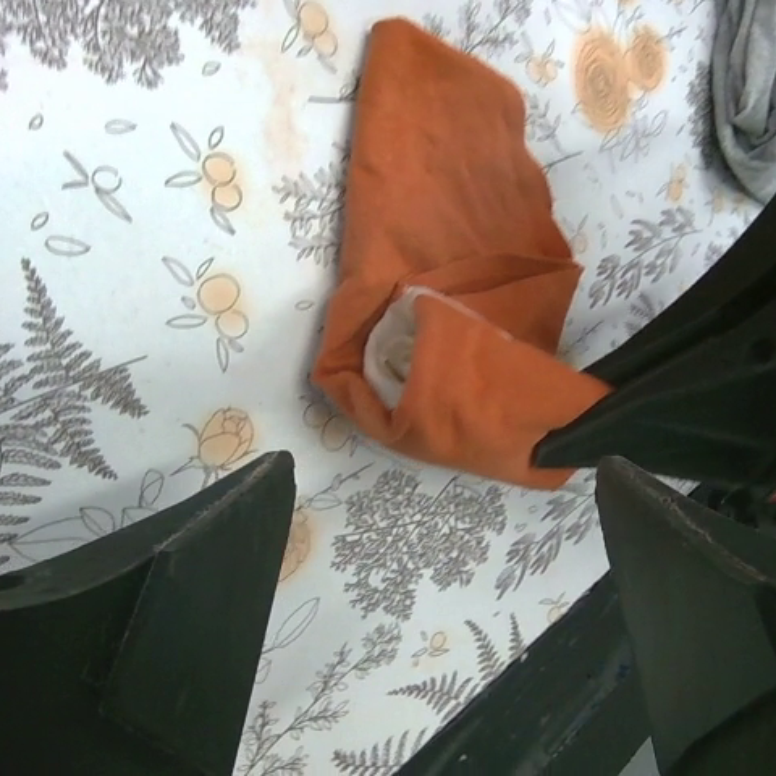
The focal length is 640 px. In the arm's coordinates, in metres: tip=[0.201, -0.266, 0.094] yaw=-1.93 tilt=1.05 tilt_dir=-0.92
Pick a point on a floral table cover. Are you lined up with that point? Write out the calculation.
Floral table cover: at (144, 152)
Where the gripper would land, going straight down: (283, 438)
Error right in the image ≈ -0.042 m
Error up in the image ≈ 0.083 m
Image right, in the arm's axes = (cos(yaw), sin(yaw)) = (cos(-1.93), sin(-1.93)) = (-0.352, -0.936)
Image up, in the arm's axes = (-sin(yaw), cos(yaw)) = (0.936, -0.352)
Move = error right · image right + error up · image up = -0.042 · (-0.352, -0.936) + 0.083 · (0.936, -0.352) = (0.092, 0.010) m
New position = tip + move = (0.201, -0.266) + (0.092, 0.010) = (0.293, -0.256) m
Distance to move = √(0.092² + 0.010²) = 0.093 m
Lined up (within 0.02 m)? 0.093 ≥ 0.02, so no
